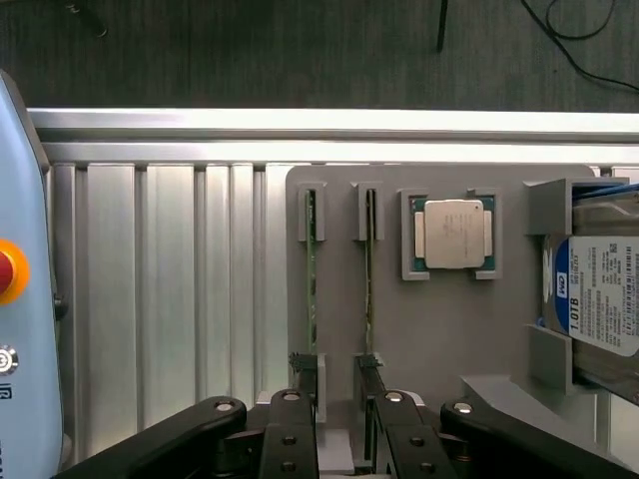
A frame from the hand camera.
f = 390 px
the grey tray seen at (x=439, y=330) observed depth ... 10 inches
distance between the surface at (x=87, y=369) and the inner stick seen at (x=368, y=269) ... 8 inches
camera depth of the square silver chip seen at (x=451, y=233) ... 10 inches
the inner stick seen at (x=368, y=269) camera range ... 10 inches
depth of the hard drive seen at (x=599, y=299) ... 8 inches
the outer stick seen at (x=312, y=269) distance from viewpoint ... 9 inches
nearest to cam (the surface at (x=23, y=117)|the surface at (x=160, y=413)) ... the surface at (x=23, y=117)
